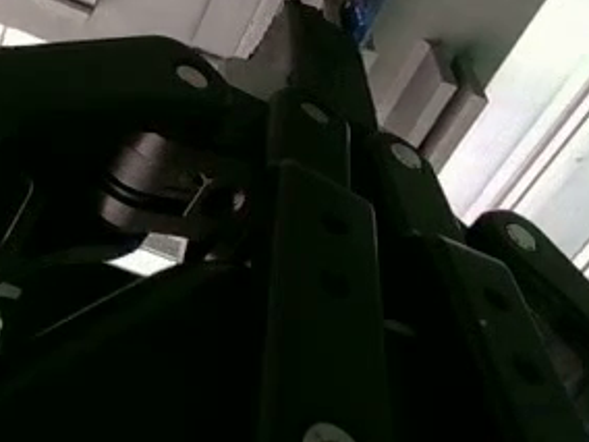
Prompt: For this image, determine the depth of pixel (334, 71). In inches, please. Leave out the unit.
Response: 5.6

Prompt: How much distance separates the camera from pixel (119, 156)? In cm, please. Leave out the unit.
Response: 10.5

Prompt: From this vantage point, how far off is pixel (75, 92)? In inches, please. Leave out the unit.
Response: 3.8

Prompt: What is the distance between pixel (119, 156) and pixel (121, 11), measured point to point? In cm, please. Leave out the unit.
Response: 14.4

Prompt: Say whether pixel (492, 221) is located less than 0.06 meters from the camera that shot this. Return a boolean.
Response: False

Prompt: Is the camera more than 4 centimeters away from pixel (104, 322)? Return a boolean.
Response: True

